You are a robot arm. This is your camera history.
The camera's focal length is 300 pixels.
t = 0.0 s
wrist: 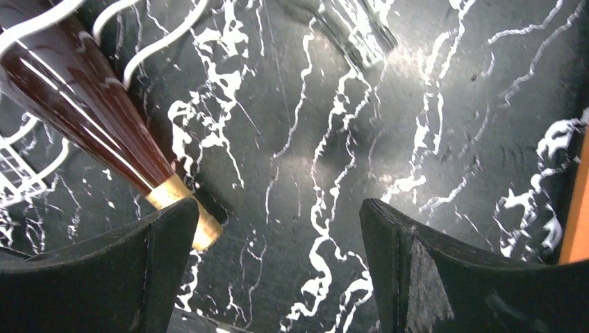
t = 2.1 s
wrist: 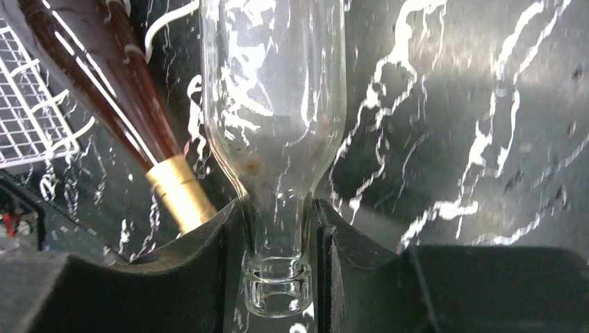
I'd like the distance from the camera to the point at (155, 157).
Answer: Around 21.4 cm.
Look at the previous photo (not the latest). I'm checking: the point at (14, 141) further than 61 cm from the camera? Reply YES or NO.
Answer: NO.
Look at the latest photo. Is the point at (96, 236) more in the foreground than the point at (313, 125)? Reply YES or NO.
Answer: NO.
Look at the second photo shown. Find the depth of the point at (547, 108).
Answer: Around 14.9 cm.
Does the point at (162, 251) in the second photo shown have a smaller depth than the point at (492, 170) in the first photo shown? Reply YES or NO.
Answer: YES.
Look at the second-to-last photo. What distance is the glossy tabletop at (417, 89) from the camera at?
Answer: Around 21.9 cm.
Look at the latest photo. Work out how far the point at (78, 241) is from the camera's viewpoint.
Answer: Around 36.3 cm.
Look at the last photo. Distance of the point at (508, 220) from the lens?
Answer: Around 16.7 cm.
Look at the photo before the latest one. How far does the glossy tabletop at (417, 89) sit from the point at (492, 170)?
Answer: Around 8.4 cm.
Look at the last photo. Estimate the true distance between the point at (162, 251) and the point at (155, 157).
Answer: Around 15.0 cm.
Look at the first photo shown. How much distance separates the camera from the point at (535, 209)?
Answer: Around 22.7 cm.
